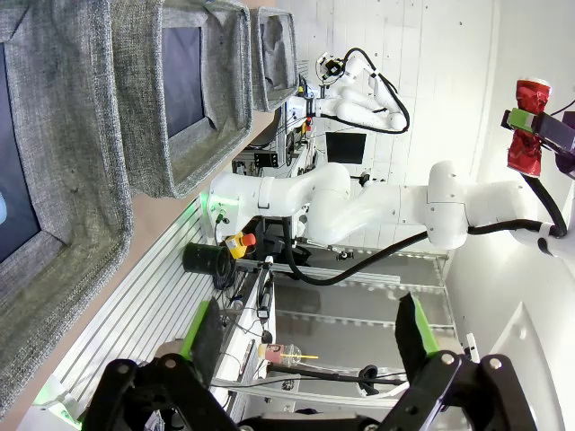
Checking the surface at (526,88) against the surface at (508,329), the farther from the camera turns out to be the surface at (508,329).
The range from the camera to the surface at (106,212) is 240mm.
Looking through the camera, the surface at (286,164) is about 2030mm away.
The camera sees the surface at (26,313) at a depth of 169mm.
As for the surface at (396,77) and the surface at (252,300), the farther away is the surface at (396,77).
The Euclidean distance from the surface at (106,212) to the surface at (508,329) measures 2833mm.
